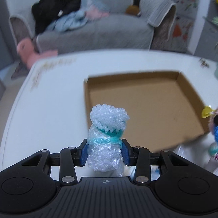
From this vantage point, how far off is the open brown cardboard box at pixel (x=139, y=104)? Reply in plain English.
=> 32.9 centimetres from the camera.
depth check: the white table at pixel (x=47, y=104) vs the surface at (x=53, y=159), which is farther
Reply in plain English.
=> Probably the white table at pixel (x=47, y=104).
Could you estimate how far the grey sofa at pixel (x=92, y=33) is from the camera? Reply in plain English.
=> Roughly 87.3 centimetres.
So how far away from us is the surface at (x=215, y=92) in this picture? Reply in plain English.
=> Looks like 38.0 centimetres.
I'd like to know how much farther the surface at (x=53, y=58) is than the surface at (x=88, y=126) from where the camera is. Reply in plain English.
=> by 19.3 centimetres
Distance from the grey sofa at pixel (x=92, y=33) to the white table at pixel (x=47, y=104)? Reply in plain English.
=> approx 79.2 centimetres
